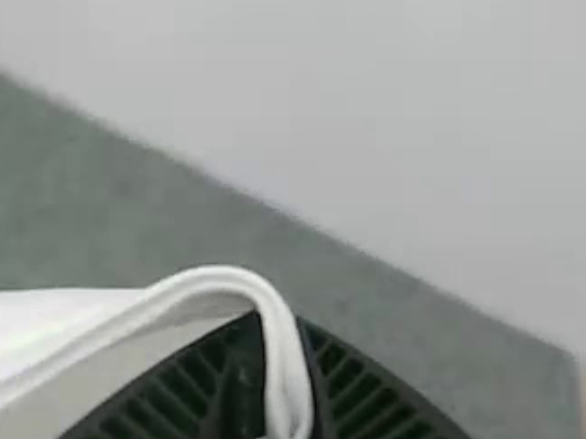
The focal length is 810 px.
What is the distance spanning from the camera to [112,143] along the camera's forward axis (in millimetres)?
580

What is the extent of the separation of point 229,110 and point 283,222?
0.340 ft

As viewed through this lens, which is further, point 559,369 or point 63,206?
point 559,369

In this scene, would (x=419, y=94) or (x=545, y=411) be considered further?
(x=545, y=411)

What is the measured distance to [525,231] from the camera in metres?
0.616

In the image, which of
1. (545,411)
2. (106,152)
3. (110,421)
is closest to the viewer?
(110,421)

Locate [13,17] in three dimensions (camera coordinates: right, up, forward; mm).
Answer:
(-181, 131, 535)

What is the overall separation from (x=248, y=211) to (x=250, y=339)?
486 millimetres

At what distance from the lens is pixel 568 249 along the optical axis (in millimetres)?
625

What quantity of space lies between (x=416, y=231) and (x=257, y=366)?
52.0 cm

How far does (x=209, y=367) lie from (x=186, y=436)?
0.015 metres

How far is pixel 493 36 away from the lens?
1.626ft

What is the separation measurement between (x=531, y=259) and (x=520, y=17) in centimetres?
22.6

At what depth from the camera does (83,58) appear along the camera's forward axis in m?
0.553

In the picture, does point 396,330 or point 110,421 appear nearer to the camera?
point 110,421

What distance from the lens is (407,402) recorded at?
10.9 centimetres

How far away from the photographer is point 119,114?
1.915 feet

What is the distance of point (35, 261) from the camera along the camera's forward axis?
0.492 m

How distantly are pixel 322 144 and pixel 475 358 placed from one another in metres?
0.220

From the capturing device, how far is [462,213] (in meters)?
0.611

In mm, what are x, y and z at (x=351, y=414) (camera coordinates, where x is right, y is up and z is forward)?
(8, -26, 109)

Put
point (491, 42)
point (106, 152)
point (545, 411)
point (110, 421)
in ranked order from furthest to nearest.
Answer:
point (545, 411)
point (106, 152)
point (491, 42)
point (110, 421)

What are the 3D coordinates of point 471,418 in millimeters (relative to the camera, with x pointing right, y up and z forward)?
(135, -150, 608)
